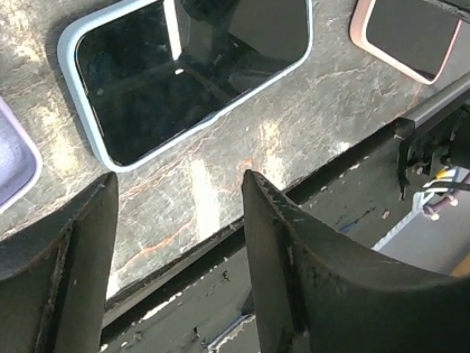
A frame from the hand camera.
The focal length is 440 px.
Operator: How deep is the phone at (159, 63) relative to the fingertips, in the gripper's pointing direction? Reply in plain English.
Robot: Still 7.4 cm.
Operator: Is the phone at (159, 63) left or right of the gripper, and by how much? Reply in plain English.
Robot: Just about 1.0 cm to the left.
